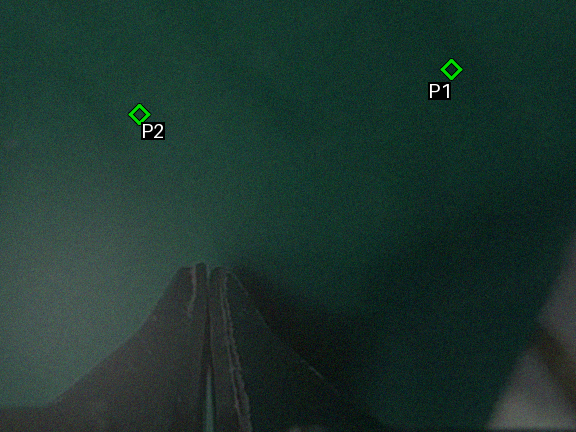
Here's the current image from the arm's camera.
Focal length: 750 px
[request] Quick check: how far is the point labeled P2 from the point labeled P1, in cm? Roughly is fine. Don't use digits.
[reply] Eight centimetres
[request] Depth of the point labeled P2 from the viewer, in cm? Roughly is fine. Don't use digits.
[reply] Seventeen centimetres
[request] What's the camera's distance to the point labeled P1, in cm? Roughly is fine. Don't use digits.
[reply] Eleven centimetres
